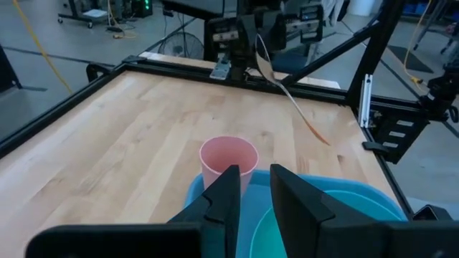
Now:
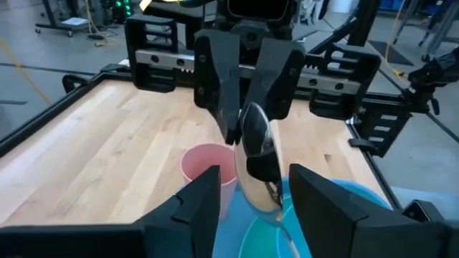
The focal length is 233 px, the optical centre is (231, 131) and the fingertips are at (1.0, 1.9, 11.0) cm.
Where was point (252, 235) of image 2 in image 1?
[264, 226]
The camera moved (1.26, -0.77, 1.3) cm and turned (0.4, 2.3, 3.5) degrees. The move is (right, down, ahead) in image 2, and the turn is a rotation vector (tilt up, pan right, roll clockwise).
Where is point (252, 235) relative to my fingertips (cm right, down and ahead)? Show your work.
In image 1: (264, 226)
Lens distortion: small
Without the rotation = (264, 226) rotated by (-0.4, -2.3, -3.5) degrees = (260, 225)
Shift in y = 225 − 235 = -10 px
Pixels from centre = 225 − 131 = 94 px
Depth = (focal length × move down − pixels from centre × move ahead) ÷ shift = (233 × (-0.77) − 94 × 1.3) ÷ (-10) = (-179.41 − 122.2) ÷ (-10) = -301.61 ÷ (-10) = 30.2 cm
Right of the camera = (x − centre x) × depth ÷ focal length = (252 − 231) × 30.2 ÷ 233 = 2.7 cm
Down from the camera = (y − centre y) × depth ÷ focal length = (235 − 131) × 30.2 ÷ 233 = 13.5 cm
From the fingertips = (right, down, depth) − fingertips = (2.7, 13.5, 30.2) − (1.0, 1.9, 11.0) = (1.7, 11.6, 19.2) cm
Between the fingers? no
